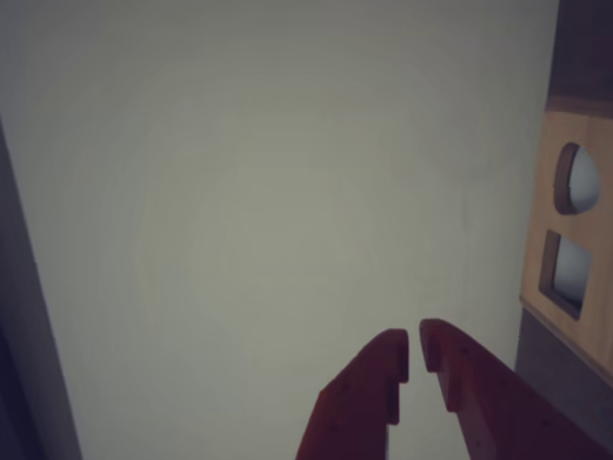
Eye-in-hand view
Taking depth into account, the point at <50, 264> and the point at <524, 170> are 30.9 centimetres apart.
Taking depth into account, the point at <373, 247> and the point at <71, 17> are 23.8 centimetres apart.
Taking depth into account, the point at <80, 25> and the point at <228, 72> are 8.6 centimetres apart.
